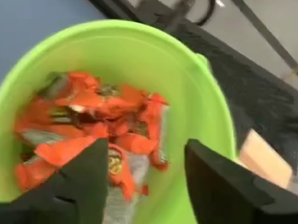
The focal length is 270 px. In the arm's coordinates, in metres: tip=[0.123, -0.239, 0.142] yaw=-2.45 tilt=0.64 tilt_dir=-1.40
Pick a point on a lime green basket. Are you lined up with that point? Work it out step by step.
Lime green basket: pixel (106, 34)
Spot straight below the gripper: (79, 149)
Gap right in the picture ≈ -0.007 m, after correcting for the viewing angle (in raw pixels, the point is right of the landing spot)
Gap up in the picture ≈ 0.065 m
Picture right, in the arm's axes = (cos(yaw), sin(yaw)) = (cos(-2.45), sin(-2.45)) = (-0.770, -0.638)
Picture up, in the arm's axes = (-sin(yaw), cos(yaw)) = (0.638, -0.770)
Move = gap right × picture right + gap up × picture up = -0.007 × (-0.770, -0.638) + 0.065 × (0.638, -0.770) = (0.047, -0.046) m
New position = tip + move = (0.123, -0.239) + (0.047, -0.046) = (0.170, -0.285) m
Length of the move = √(0.047² + (-0.046)²) = 0.066 m
Lined up (within 0.02 m)? 0.066 ≥ 0.02, so no
